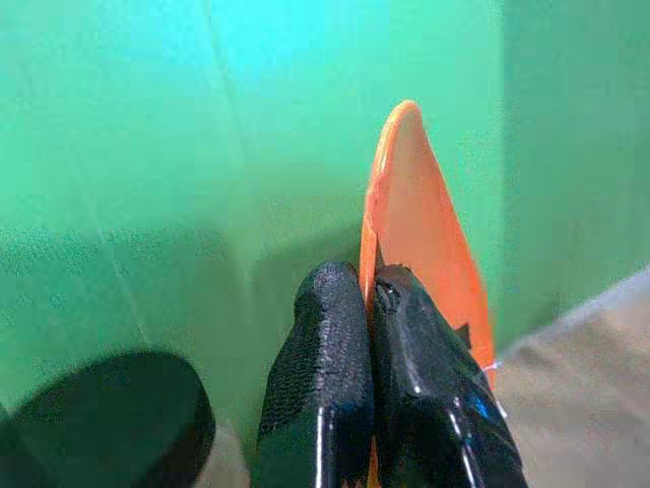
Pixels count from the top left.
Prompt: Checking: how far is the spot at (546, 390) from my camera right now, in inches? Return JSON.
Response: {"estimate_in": 14.3}

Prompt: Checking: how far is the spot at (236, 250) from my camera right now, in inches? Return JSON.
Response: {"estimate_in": 10.4}

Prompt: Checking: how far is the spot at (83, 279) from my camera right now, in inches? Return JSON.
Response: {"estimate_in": 9.2}

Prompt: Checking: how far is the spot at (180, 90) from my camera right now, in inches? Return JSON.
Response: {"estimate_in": 8.7}

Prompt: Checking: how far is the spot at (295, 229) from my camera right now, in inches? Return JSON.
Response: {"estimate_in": 10.9}

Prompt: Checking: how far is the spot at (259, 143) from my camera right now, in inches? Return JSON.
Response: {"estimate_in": 9.8}

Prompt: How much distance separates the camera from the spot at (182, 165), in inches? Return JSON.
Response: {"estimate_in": 9.3}

